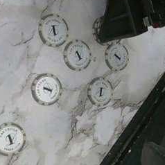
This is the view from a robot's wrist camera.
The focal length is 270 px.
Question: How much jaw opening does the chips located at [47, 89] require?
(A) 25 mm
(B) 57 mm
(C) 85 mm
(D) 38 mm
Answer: (D)

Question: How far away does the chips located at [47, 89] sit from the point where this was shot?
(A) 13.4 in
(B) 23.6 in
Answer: (A)

